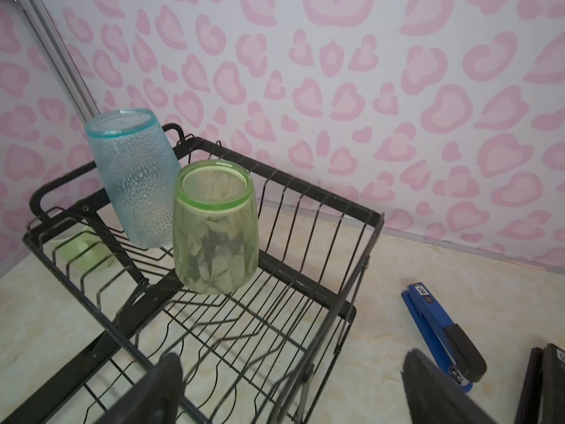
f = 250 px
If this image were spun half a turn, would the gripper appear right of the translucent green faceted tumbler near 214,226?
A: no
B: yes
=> A
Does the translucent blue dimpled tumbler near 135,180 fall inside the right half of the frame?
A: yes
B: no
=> B
